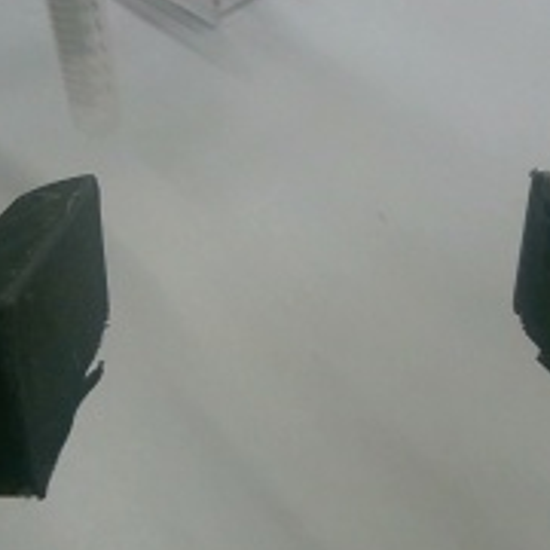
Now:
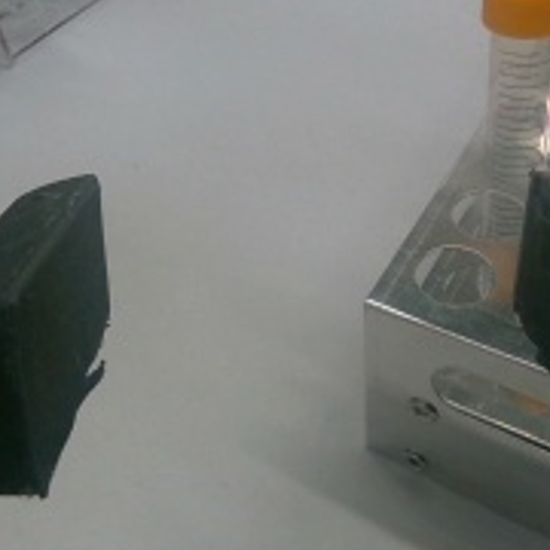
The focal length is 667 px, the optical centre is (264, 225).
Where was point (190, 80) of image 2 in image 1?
[453, 99]
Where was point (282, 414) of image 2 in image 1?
out of view
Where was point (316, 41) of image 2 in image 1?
out of view
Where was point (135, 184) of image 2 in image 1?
[386, 245]
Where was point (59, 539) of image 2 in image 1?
out of view
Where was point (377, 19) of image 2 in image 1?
out of view
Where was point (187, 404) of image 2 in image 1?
out of view
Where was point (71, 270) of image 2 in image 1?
on the gripper
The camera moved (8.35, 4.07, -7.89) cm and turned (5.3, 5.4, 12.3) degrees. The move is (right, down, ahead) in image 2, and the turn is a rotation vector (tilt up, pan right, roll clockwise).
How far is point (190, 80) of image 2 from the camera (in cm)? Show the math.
Match in image 1: (453, 99)
Lens distortion: small
Corrected for the turn = (453, 99) rotated by (-5.3, -5.4, -12.3) degrees = (361, 134)
Parallax in x = 361 - 190 = 171 px
Pixels from centre = 361 - 264 = 97 px
Depth = (focal length · move right - pixels from centre · move ahead) / parallax = (667 · 8.35 - 97 · (-7.89)) / 171 = (5569.45 - (-765.33)) / 171 = 6334.78 / 171 = 37.0 cm
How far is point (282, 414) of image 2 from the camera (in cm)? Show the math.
Match in image 1: out of view, so can't triangulate
Depth by eye ≈ 22.0 cm
